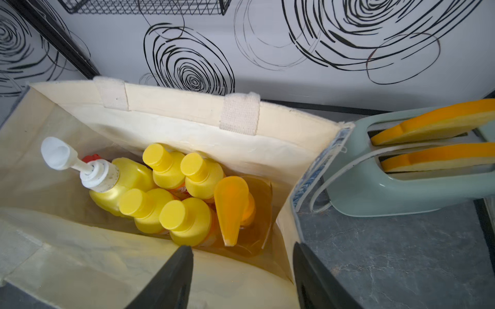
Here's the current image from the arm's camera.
[request] What is the forward (approach-axis) distance from the jaw tips to the bag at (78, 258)?
A) 4 cm B) 2 cm C) 1 cm
[reply] A)
[request] Would moving the gripper 22 cm in its pointing direction leave it still before the white pump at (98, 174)?
A) No B) Yes
[reply] A)
[request] Do we move right or left to line up with the bag?
A) right B) left
[reply] B)
[request] sideways move needed to align with the white pump?
A) right: 17 cm B) left: 17 cm
[reply] B)
